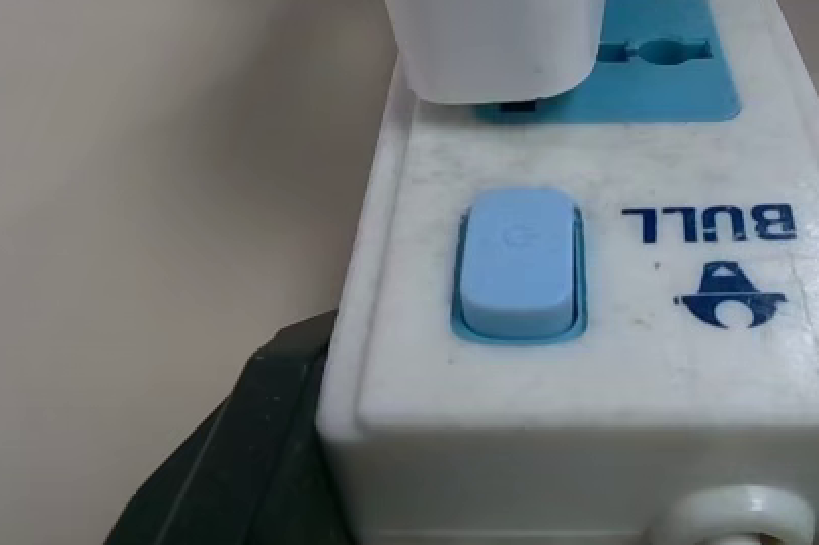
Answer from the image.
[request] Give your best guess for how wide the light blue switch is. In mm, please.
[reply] 11mm.
